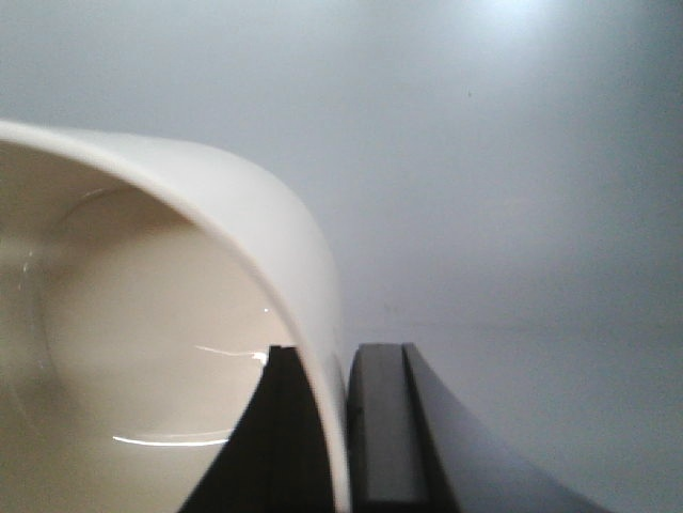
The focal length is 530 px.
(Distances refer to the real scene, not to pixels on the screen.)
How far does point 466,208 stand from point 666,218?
54.0 cm

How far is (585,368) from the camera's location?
104.7 centimetres

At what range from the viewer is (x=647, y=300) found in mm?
1078

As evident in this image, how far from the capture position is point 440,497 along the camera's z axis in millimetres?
68

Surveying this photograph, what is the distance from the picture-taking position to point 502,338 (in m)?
1.100

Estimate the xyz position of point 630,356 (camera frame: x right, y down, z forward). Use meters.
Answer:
(0.565, 0.230, 1.041)

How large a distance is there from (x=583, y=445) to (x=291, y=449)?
1.082 meters

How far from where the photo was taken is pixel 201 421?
0.540 ft

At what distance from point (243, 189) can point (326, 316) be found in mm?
110

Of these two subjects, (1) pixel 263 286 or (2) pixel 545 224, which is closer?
(1) pixel 263 286

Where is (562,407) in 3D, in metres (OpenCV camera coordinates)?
(0.428, 0.325, 1.025)

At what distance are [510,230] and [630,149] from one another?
0.343 meters

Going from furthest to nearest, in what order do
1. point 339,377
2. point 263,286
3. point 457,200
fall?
point 457,200
point 263,286
point 339,377

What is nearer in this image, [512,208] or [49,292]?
[49,292]

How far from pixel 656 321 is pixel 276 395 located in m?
1.166

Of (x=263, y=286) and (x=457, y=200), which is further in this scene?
(x=457, y=200)

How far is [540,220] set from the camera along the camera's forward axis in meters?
1.201

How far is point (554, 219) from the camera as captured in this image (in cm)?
119.4

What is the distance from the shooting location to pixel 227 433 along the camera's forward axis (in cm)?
16.3

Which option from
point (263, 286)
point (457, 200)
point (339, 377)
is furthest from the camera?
point (457, 200)

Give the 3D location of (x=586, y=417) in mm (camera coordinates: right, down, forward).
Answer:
(466, 339, 1012)

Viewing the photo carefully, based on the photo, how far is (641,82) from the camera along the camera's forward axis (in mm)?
856

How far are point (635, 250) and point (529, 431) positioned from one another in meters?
0.445
